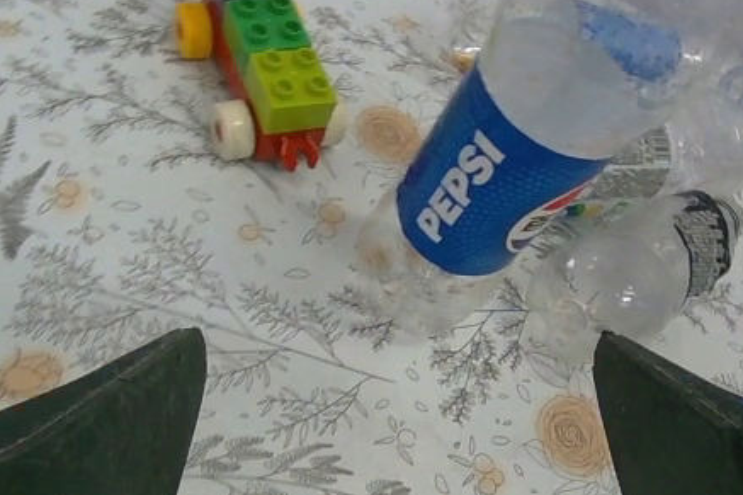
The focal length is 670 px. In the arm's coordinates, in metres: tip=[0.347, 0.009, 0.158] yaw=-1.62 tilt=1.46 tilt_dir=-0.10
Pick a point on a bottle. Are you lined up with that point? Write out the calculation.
Bottle: at (611, 24)
Where the gripper would land if lowered vertically: (272, 492)
Gap right in the image ≈ 0.036 m
Gap up in the image ≈ 0.074 m
Image right, in the arm's axes = (cos(yaw), sin(yaw)) = (cos(-1.62), sin(-1.62)) = (-0.049, -0.999)
Image up, in the arm's axes = (-sin(yaw), cos(yaw)) = (0.999, -0.049)
Move = gap right · image right + gap up · image up = 0.036 · (-0.049, -0.999) + 0.074 · (0.999, -0.049) = (0.072, -0.040) m
New position = tip + move = (0.347, 0.009) + (0.072, -0.040) = (0.419, -0.031) m
Distance to move = √(0.072² + (-0.040)²) = 0.082 m
Lined up (within 0.02 m)? 0.082 ≥ 0.02, so no
